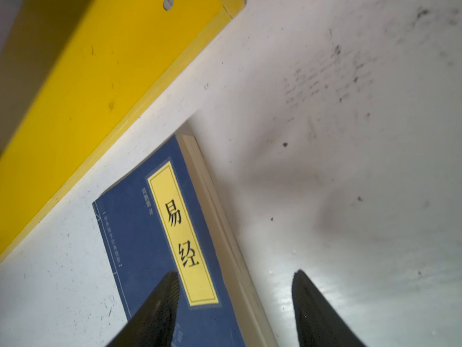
<question>Is the pointing axis of your fingers within 0.8 inches of the yellow label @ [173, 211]?</question>
<answer>no</answer>
<question>How much further along its pointing direction must the tool tip go to reach the level of the yellow label? Round it. Say it as you would aloud.</question>
<answer>two inches</answer>
<question>Does reaching the book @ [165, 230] mean moving the hand left or right?</question>
<answer>left</answer>
<question>How much further along its pointing direction must the tool tip go to reach the level of the book? Round it. Say it as you would aloud.</question>
<answer>two inches</answer>
